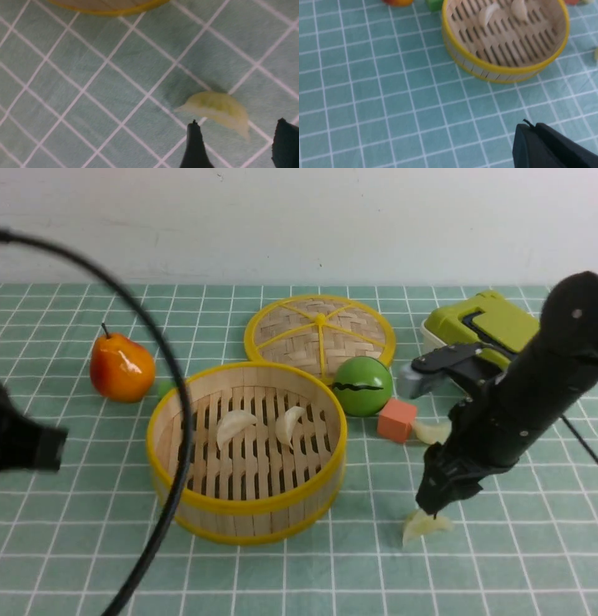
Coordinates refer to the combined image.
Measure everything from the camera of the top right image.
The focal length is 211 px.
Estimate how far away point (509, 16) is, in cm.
41.8
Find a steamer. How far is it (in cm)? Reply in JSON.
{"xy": [504, 69], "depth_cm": 35.0}
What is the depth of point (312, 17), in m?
0.425
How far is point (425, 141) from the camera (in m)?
0.361
